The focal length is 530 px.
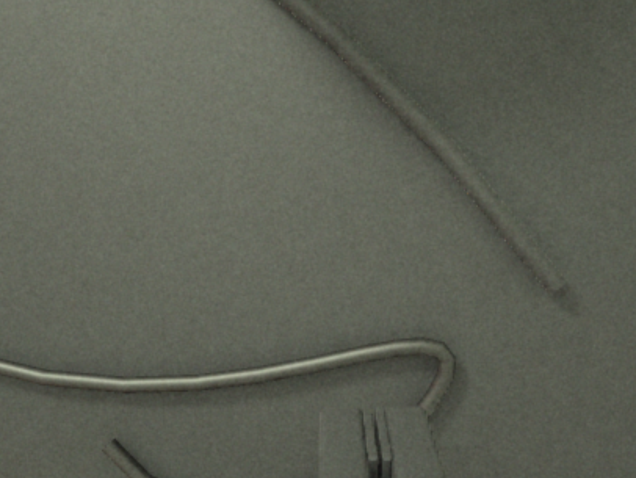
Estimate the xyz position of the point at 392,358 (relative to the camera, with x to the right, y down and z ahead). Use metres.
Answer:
(0.025, 0.039, 0.172)

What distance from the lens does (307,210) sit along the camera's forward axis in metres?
0.170

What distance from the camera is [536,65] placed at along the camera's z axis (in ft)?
0.505

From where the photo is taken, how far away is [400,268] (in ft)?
0.551

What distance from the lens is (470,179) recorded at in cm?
15.5

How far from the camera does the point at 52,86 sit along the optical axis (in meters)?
0.177

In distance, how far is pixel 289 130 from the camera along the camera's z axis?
167mm

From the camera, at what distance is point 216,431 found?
0.608ft

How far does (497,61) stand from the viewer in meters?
0.155

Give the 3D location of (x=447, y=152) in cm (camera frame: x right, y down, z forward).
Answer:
(3.8, -2.5, 15.5)

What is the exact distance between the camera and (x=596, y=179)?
0.510ft

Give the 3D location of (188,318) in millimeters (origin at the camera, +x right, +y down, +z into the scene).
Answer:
(-44, 28, 181)
